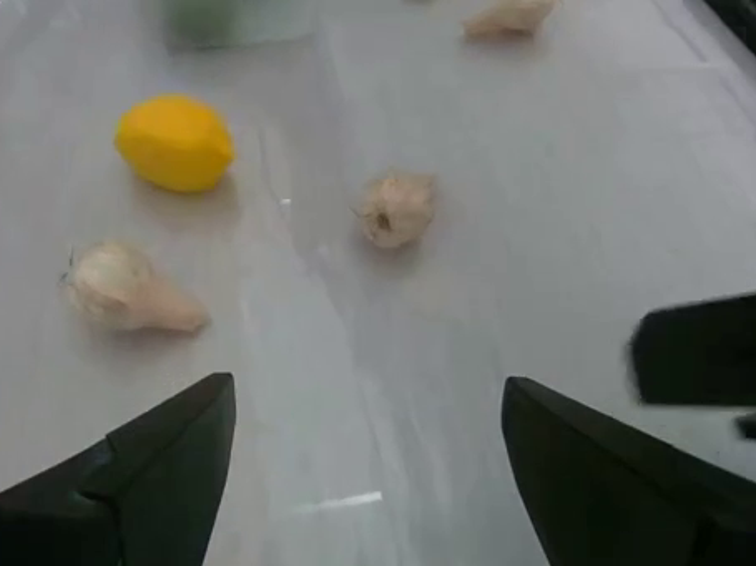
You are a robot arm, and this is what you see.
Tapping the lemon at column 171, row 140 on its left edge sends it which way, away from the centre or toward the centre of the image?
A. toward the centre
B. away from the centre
A
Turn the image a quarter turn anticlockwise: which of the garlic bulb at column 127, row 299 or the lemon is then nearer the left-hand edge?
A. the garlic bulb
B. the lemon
B
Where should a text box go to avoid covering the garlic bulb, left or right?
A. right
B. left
A
